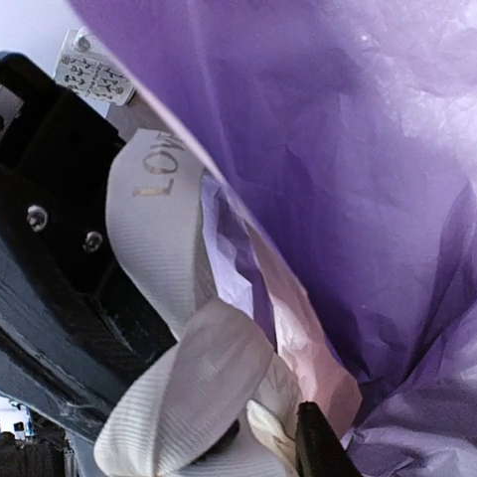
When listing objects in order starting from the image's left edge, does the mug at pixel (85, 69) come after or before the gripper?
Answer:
before
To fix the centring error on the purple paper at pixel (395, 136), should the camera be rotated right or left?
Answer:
right
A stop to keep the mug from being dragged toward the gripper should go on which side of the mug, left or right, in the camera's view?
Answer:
right
